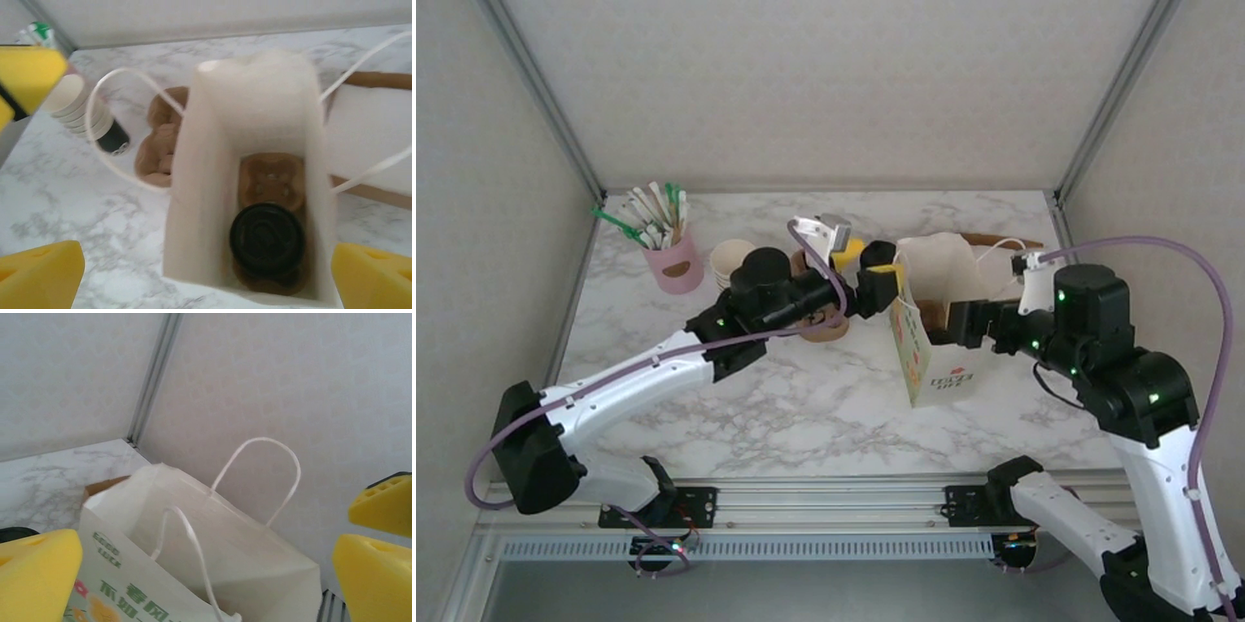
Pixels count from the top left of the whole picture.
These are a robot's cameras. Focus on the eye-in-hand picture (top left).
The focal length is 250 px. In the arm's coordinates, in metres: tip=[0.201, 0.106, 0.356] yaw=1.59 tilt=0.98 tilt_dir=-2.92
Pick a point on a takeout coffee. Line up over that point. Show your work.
Takeout coffee: pixel (267, 239)
Where the gripper would land: (269, 288)
Offset right in the picture: about 0.009 m
Offset up in the picture: about 0.047 m
Picture right, in the arm's axes = (cos(yaw), sin(yaw)) = (cos(1.59), sin(1.59)) = (-0.019, 1.000)
Picture up, in the arm's axes = (-sin(yaw), cos(yaw)) = (-1.000, -0.019)
Move = offset right * picture right + offset up * picture up = 0.009 * (-0.019, 1.000) + 0.047 * (-1.000, -0.019) = (-0.047, 0.008) m
Goal = tip + move = (0.201, 0.106) + (-0.047, 0.008) = (0.154, 0.114) m
Length of the move = sqrt((-0.047)^2 + 0.008^2) = 0.048 m
Lined up before moving (within 0.02 m)? 0.048 >= 0.02, so no
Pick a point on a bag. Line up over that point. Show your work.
Bag: pixel (193, 193)
Where the gripper would land: (269, 288)
Offset right in the picture: about -0.053 m
Offset up in the picture: about 0.078 m
Picture right, in the arm's axes = (cos(yaw), sin(yaw)) = (cos(1.59), sin(1.59)) = (-0.019, 1.000)
Picture up, in the arm's axes = (-sin(yaw), cos(yaw)) = (-1.000, -0.019)
Move = offset right * picture right + offset up * picture up = -0.053 * (-0.019, 1.000) + 0.078 * (-1.000, -0.019) = (-0.077, -0.054) m
Goal = tip + move = (0.201, 0.106) + (-0.077, -0.054) = (0.124, 0.052) m
Length of the move = sqrt((-0.077)^2 + (-0.054)^2) = 0.094 m
Lined up before moving (within 0.02 m)? 0.094 >= 0.02, so no
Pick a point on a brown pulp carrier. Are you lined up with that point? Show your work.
Brown pulp carrier: pixel (271, 180)
Where the gripper would land: (269, 288)
Offset right in the picture: about 0.019 m
Offset up in the picture: about 0.175 m
Picture right, in the arm's axes = (cos(yaw), sin(yaw)) = (cos(1.59), sin(1.59)) = (-0.019, 1.000)
Picture up, in the arm's axes = (-sin(yaw), cos(yaw)) = (-1.000, -0.019)
Move = offset right * picture right + offset up * picture up = 0.019 * (-0.019, 1.000) + 0.175 * (-1.000, -0.019) = (-0.175, 0.016) m
Goal = tip + move = (0.201, 0.106) + (-0.175, 0.016) = (0.026, 0.122) m
Length of the move = sqrt((-0.175)^2 + 0.016^2) = 0.176 m
Lined up (within 0.02 m)? 0.176 >= 0.02, so no
